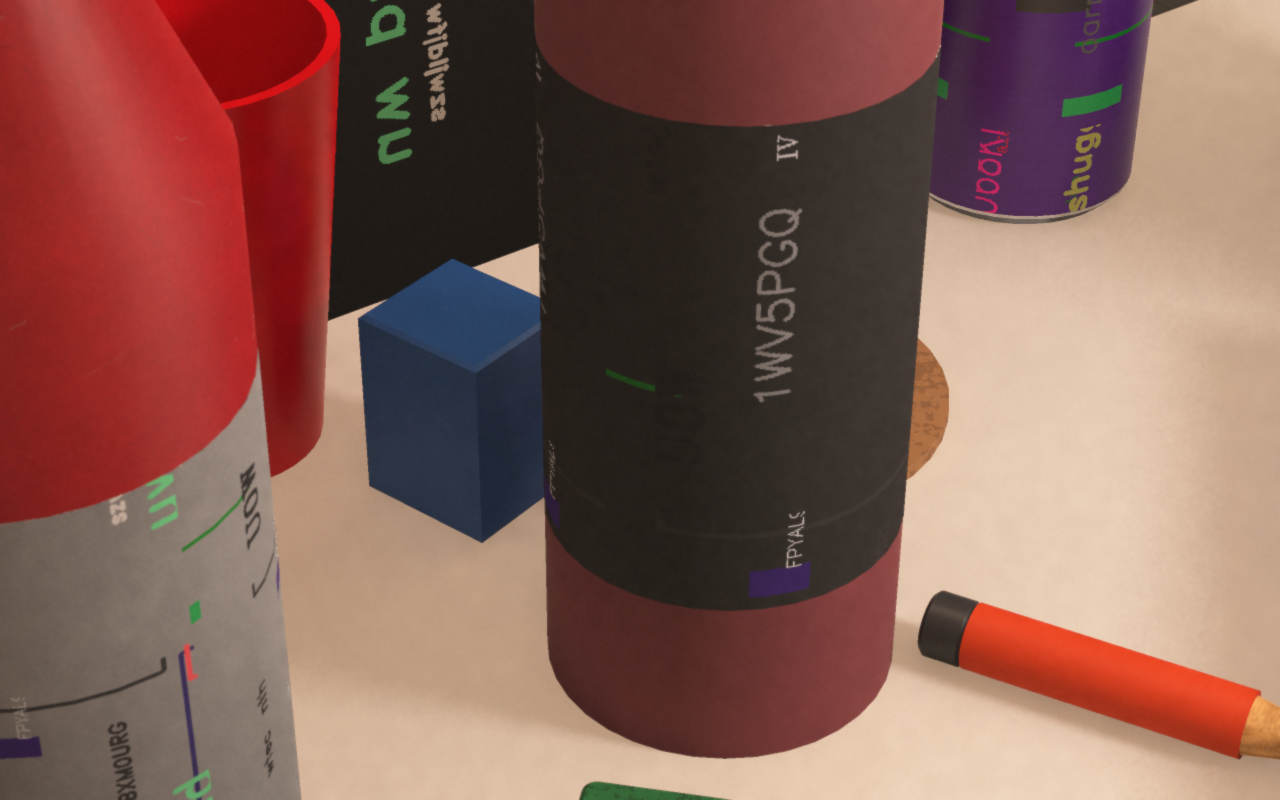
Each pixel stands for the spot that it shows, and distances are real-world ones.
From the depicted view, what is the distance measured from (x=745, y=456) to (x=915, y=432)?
0.464 ft

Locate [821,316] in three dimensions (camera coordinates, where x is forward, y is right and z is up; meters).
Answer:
(0.484, 0.034, 0.016)

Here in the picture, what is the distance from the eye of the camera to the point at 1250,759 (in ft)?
1.784

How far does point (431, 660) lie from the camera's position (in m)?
0.568

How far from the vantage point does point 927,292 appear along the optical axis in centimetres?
69.1

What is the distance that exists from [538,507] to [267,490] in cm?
21.1

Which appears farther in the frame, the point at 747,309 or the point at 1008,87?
the point at 1008,87

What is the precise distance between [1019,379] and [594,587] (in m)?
0.170

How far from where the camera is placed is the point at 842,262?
47.9 cm

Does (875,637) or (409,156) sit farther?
(409,156)

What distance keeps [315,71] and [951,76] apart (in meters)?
0.205

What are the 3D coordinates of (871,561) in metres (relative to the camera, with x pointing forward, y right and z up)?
(0.530, 0.047, -0.033)

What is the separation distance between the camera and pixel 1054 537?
60.5cm

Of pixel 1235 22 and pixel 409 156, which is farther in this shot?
pixel 409 156

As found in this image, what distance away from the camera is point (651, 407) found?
1.627 ft

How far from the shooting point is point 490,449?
589mm

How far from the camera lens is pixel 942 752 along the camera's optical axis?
0.545m
